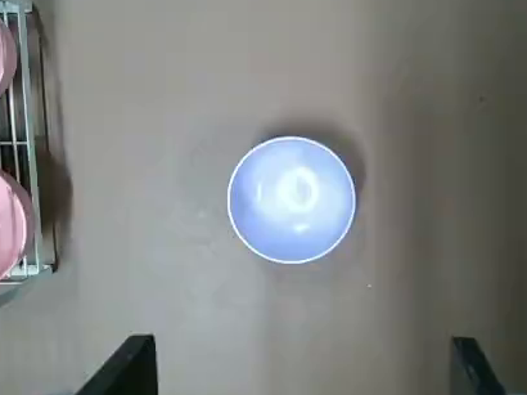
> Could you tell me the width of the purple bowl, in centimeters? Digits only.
13.8
